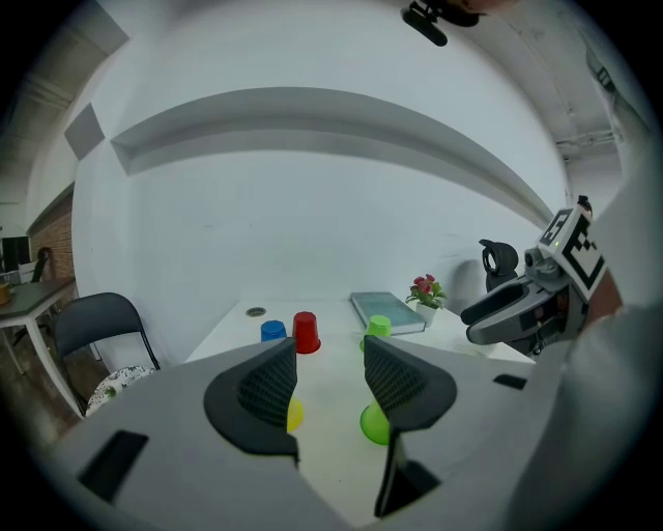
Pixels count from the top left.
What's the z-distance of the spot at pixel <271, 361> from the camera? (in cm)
7.4 centimetres

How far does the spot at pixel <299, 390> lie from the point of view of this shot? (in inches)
8.8 inches

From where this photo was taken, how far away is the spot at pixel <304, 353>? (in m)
0.316 metres

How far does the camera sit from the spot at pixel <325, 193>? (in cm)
54.0 centimetres

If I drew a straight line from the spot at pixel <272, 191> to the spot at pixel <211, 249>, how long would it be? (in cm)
31.9 centimetres

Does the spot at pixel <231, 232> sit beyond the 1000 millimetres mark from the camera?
No

